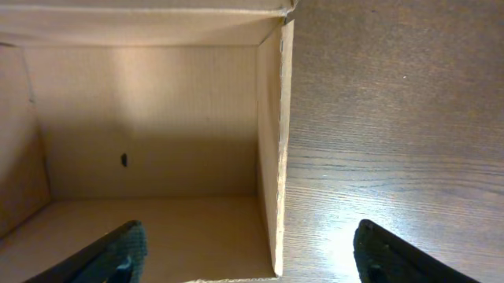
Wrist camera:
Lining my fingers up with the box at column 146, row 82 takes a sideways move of 8.6 cm to the left.
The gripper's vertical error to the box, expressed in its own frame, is 2.5 cm up.
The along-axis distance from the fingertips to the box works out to 13.5 cm.
